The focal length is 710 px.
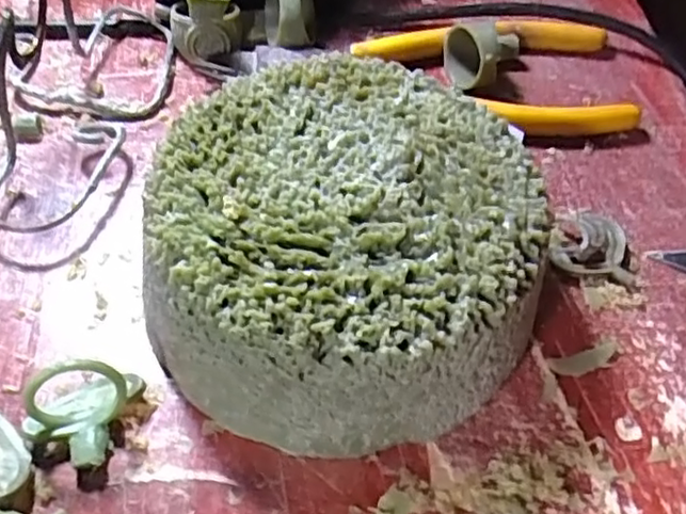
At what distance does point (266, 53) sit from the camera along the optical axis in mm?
260

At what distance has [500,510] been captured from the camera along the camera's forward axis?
172 millimetres

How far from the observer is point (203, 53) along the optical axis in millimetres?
262

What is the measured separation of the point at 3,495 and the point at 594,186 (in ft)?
0.65

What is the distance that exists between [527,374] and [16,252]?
6.00 inches

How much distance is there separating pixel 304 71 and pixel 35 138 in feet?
0.33

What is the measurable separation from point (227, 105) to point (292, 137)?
2.1 centimetres

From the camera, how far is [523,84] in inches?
10.77

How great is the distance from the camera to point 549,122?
0.818 ft

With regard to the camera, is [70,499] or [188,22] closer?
[70,499]

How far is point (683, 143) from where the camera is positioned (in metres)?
0.26

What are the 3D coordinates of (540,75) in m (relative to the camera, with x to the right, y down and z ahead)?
(0.078, -0.072, 0.278)

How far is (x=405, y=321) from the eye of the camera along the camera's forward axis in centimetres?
15.5

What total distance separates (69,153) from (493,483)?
16.7 cm

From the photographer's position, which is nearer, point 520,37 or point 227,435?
point 227,435

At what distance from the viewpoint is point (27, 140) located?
0.780 feet

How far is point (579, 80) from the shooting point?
0.906ft

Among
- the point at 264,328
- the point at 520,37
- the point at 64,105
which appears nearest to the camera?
the point at 264,328

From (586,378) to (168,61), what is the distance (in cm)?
18.2

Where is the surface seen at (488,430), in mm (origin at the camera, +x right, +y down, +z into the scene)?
(38, 45, 186)

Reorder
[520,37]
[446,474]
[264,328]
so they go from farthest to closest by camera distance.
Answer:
[520,37], [446,474], [264,328]

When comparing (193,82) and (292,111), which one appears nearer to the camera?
(292,111)

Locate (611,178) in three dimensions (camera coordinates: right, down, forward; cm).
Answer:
(9.3, -2.7, 24.5)
